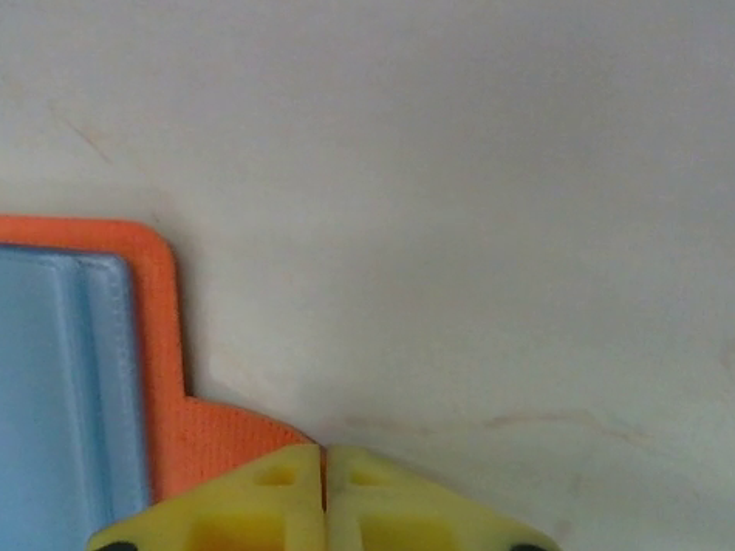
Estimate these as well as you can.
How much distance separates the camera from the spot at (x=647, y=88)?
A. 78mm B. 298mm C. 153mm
A.
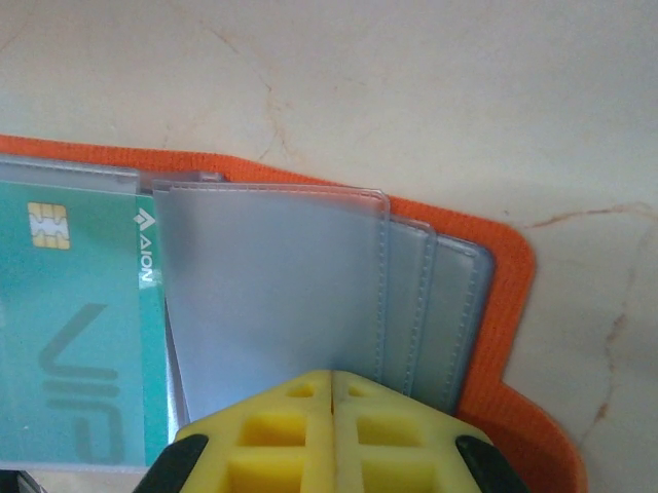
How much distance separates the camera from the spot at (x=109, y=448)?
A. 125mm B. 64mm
A.
